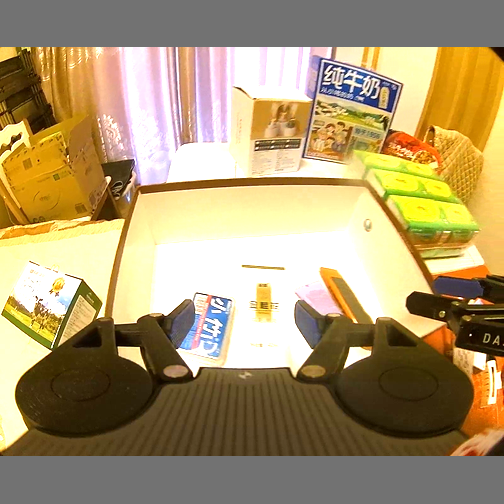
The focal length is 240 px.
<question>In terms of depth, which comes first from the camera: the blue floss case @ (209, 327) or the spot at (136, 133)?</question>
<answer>The blue floss case @ (209, 327)</answer>
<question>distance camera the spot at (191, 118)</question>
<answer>1206mm</answer>
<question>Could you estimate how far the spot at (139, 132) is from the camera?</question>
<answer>1292mm</answer>
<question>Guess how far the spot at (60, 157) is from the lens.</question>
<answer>639mm</answer>
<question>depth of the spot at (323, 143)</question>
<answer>543mm</answer>
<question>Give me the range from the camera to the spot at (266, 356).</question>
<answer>233mm</answer>
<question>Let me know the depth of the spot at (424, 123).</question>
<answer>532mm</answer>
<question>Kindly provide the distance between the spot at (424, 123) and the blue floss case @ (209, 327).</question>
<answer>865mm</answer>
